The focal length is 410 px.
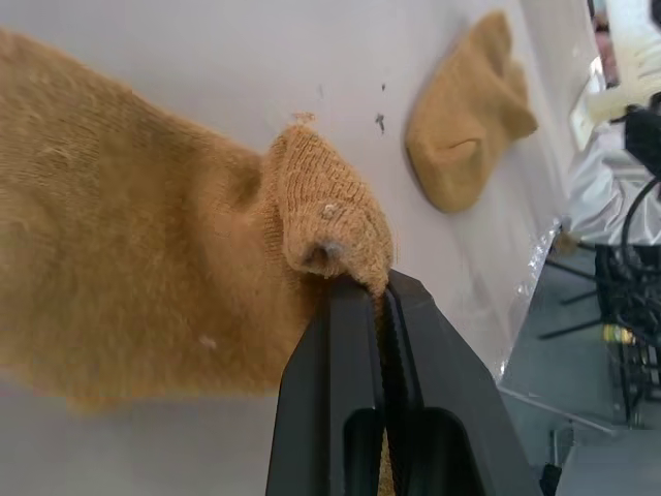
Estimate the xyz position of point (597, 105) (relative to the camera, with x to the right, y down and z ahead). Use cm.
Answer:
(30.3, -16.4, 45.8)

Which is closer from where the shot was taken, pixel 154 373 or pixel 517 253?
pixel 154 373

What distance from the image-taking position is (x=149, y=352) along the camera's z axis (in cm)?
9.4

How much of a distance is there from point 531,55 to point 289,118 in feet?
0.927

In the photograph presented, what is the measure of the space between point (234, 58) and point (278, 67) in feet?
0.062

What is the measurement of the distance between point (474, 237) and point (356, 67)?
4.60 inches

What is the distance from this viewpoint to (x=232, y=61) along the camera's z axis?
0.428 feet

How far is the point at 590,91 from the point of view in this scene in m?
0.461

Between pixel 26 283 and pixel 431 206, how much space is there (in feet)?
0.557

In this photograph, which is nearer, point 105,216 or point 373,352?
point 373,352

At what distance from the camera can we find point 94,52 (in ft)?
0.321

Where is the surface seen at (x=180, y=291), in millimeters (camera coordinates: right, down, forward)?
(-36, 10, 98)

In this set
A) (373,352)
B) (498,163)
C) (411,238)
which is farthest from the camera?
(498,163)

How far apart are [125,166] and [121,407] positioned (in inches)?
2.18

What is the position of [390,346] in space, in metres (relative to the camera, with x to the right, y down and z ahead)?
(0.011, 0.017, 0.071)

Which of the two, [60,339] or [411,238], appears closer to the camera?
[60,339]

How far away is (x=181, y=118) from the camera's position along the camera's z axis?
0.106m

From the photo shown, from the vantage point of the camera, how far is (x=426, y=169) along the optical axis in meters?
0.198

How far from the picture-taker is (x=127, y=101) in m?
0.095

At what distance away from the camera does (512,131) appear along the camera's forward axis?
0.277 m

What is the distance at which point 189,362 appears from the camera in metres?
0.099

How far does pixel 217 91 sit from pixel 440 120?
12.5 centimetres

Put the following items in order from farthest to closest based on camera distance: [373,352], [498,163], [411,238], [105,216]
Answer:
1. [498,163]
2. [411,238]
3. [105,216]
4. [373,352]
